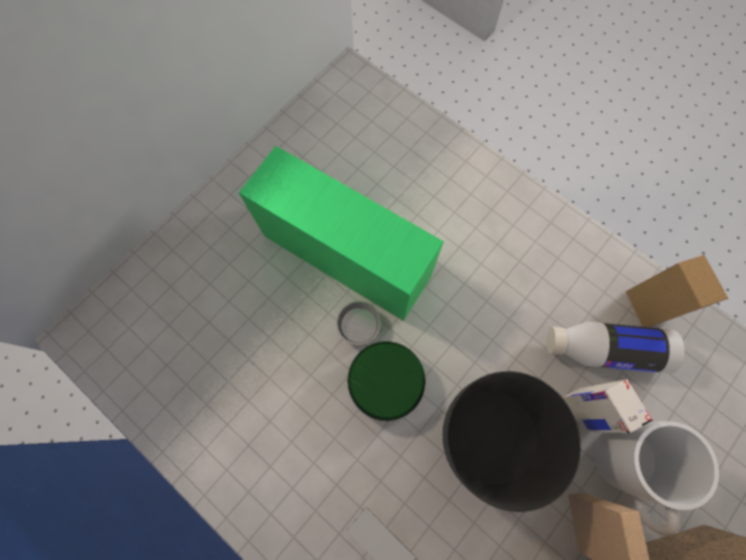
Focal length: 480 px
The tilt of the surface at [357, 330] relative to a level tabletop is 0 degrees.
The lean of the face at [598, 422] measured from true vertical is 0 degrees.
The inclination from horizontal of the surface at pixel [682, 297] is 90 degrees.
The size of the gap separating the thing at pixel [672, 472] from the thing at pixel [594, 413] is 6 mm.
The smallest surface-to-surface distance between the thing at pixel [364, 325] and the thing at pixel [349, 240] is 7 mm.
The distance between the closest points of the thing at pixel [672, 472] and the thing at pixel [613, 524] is 23 mm.
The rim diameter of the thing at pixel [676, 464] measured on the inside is 67 mm.
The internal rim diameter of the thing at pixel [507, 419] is 121 mm.
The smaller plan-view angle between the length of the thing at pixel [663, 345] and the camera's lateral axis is 6 degrees.
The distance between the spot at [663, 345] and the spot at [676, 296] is 56 mm.
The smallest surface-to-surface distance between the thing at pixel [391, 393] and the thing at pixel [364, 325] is 5 mm.
